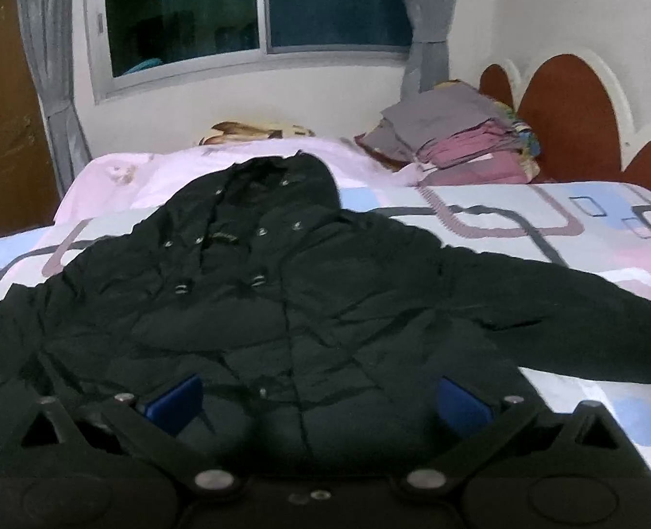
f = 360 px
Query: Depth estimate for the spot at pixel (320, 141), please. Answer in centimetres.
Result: About 82.0 cm.
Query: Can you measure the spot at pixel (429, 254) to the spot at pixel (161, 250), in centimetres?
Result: About 28.8 cm.
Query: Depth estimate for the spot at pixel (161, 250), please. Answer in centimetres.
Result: About 37.0 cm.
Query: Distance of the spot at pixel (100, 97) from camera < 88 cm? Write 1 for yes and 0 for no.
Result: 0
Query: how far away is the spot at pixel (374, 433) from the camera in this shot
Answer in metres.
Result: About 0.196 m.
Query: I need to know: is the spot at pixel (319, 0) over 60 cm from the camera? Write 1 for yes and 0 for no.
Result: 1
